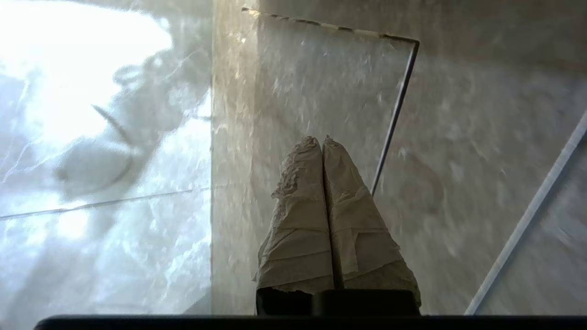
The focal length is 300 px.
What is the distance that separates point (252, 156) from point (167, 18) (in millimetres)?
238

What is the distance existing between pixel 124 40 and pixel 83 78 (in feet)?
0.251

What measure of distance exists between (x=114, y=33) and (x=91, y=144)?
16.8 cm

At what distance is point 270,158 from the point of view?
351 mm

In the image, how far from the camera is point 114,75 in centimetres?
42.3

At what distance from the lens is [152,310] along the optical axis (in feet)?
2.314

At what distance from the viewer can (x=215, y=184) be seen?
577 mm

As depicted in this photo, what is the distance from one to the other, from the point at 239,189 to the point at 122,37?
0.269m

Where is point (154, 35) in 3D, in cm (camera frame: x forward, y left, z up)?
(42.5, 20.1, 18.7)

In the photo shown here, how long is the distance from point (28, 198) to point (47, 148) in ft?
0.286

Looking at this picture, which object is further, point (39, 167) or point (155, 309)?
point (155, 309)

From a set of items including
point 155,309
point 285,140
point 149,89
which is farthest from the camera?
point 155,309

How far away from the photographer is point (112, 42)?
1.327ft

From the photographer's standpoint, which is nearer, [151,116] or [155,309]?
[151,116]

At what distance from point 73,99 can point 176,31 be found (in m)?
0.173

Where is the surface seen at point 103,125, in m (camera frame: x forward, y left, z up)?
(0.444, 0.288, 0.060)

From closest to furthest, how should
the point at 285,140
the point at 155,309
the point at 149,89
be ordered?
the point at 285,140 < the point at 149,89 < the point at 155,309

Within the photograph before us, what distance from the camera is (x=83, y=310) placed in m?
0.608

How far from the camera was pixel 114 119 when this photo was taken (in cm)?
44.8

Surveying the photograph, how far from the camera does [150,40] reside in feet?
1.393

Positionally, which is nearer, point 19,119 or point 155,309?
point 19,119

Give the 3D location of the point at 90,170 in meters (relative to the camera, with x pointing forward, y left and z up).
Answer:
(0.463, 0.321, -0.008)

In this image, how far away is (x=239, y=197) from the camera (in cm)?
47.3
